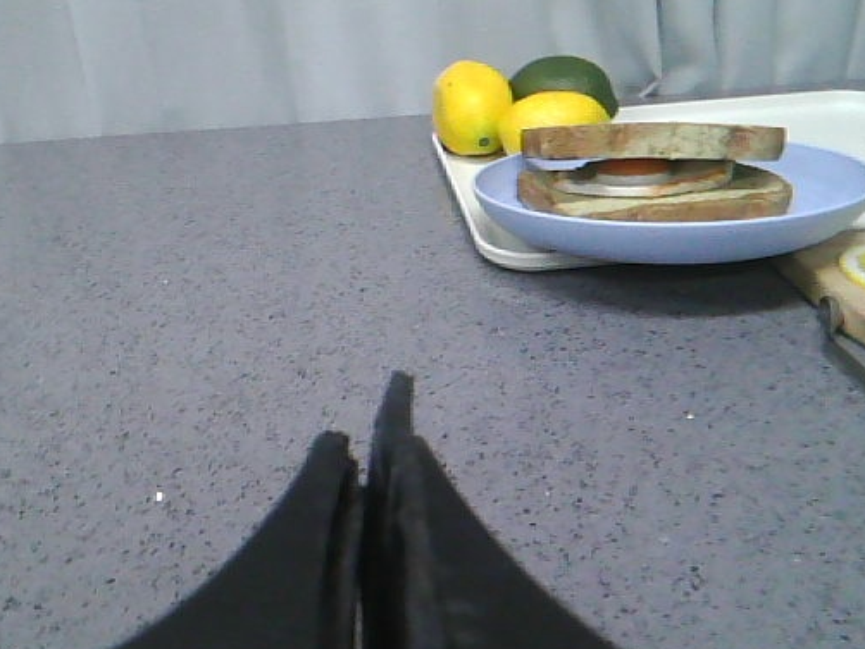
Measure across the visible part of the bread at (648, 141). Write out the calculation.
True size: about 14.0 cm
Endpoints: (522, 141), (784, 141)
Apparent size = 784 - 522 = 262 px
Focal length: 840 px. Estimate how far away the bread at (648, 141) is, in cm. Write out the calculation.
Distance from the camera = focal length * true size / apparent size = 840 * 14.0 / 262 = 44.9 cm
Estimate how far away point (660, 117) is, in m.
0.718
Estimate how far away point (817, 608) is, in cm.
27.3
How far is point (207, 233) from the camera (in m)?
0.578
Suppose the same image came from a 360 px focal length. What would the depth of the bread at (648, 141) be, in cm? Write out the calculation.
Distance from the camera = focal length * true size / apparent size = 360 * 14.0 / 262 = 19.2 cm
